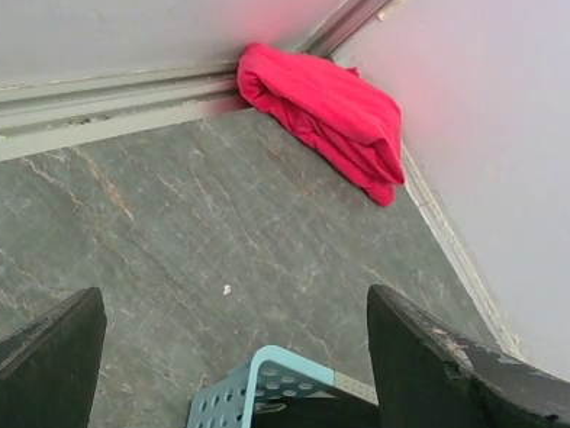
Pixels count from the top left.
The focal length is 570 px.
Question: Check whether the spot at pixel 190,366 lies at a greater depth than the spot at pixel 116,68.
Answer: no

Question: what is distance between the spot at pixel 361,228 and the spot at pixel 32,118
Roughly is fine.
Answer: Straight line: 34 cm.

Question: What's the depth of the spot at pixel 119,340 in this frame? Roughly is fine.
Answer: 37 cm.

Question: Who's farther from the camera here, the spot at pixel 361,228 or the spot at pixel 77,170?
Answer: The spot at pixel 361,228 is farther.

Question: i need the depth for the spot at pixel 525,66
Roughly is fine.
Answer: Maybe 61 cm.

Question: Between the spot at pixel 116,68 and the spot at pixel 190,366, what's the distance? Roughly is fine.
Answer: I'd say 29 cm.

